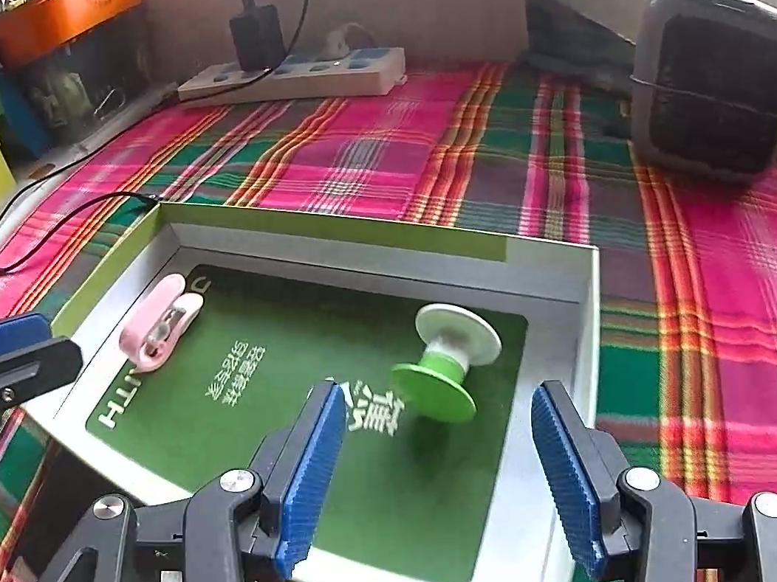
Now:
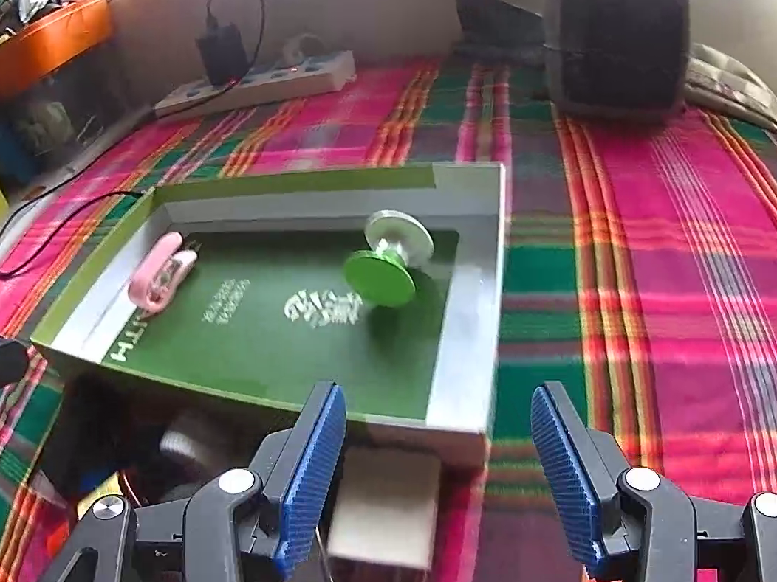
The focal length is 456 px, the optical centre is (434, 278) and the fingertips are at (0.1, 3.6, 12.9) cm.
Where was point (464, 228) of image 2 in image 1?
[535, 314]
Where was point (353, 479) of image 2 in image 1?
out of view
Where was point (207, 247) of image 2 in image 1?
[218, 290]
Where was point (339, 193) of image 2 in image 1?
[384, 249]
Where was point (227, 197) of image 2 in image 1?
[246, 230]
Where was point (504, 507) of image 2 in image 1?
out of view
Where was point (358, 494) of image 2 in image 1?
out of view
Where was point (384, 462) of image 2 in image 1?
out of view
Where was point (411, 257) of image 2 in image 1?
[471, 362]
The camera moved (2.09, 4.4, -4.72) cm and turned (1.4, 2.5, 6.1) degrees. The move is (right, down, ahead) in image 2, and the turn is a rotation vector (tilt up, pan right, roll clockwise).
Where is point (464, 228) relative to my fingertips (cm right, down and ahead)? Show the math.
In image 1: (535, 314)
Lens distortion: small
Corrected for the turn = (535, 314) rotated by (-1.4, -2.5, -6.1) degrees = (518, 315)
Disparity in y = 315 − 228 = 87 px
Pixels from centre = 315 − 278 = 37 px
Depth = (focal length × move down − pixels from centre × move ahead) / disparity = (456 × 4.4 − 37 × (-4.72)) / 87 = (2006.4 − (-174.64)) / 87 = 2181.04 / 87 = 25.1 cm
Right of the camera = (x − centre x) × depth / focal length = (464 − 434) × 25.1 / 456 = 1.7 cm
Down from the camera = (y − centre y) × depth / focal length = (228 − 278) × 25.1 / 456 = -2.8 cm
Offset = (right, down, depth) − fingertips = (1.7, -2.8, 25.1) − (0.1, 3.6, 12.9) = (1.6, -6.4, 12.2) cm
Is that point where the fingertips would close? no
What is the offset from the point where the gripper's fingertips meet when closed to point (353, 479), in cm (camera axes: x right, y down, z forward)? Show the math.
In image 1: out of view, so can't triangulate
Depth by eye ≈ 13.8 cm
Right of the camera ≈ -2.7 cm
Down from the camera ≈ 6.6 cm
Offset = (right, down, depth) − fingertips = (-2.7, 6.6, 13.8) − (0.1, 3.6, 12.9) = (-2.8, 3.0, 0.9) cm
Is that point where the fingertips would close? no
